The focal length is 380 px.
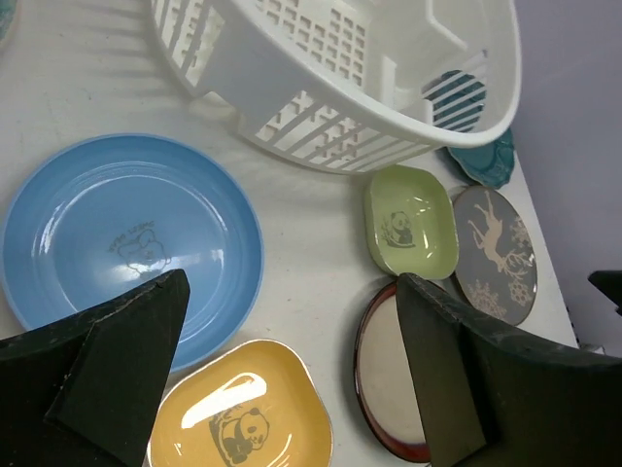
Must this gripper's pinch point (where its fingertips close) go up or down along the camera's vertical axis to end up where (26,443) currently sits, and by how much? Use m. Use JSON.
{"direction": "down", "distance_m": 0.021}

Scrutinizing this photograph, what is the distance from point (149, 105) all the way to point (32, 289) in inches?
7.55

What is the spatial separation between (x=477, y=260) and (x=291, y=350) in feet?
1.161

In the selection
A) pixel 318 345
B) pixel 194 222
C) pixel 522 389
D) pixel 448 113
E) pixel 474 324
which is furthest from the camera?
pixel 448 113

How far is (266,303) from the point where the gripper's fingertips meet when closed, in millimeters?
235

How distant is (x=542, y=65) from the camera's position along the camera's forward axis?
0.703 metres

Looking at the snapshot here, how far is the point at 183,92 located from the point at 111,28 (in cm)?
8.4

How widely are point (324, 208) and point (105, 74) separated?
0.254 meters

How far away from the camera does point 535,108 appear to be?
0.722 meters

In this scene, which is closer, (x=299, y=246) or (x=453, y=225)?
(x=299, y=246)

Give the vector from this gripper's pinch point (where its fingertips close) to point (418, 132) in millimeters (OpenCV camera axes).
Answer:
(98, -101, 158)

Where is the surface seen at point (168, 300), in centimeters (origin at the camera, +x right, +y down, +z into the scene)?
(-4.7, 2.2, 13.1)

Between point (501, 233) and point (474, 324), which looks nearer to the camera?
point (474, 324)

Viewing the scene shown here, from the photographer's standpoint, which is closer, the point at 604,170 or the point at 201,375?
the point at 201,375

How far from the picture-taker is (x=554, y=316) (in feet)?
2.139

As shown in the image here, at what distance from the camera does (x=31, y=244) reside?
0.903 feet

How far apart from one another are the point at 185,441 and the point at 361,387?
0.181 meters

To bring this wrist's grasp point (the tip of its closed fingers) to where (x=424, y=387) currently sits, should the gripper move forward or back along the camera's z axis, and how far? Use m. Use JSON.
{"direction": "back", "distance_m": 0.035}

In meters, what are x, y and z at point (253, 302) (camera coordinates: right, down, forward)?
(-0.045, 0.058, 0.343)

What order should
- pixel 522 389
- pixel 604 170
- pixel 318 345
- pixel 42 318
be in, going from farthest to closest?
pixel 604 170, pixel 318 345, pixel 42 318, pixel 522 389

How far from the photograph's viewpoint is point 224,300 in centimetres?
34.8

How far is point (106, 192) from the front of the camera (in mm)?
318

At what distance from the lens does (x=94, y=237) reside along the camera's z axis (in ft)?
1.005

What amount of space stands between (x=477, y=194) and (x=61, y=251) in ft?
1.784

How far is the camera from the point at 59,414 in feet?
0.245

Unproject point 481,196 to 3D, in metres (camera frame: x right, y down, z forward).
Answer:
(0.274, -0.064, 0.586)

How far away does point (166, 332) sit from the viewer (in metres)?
0.129
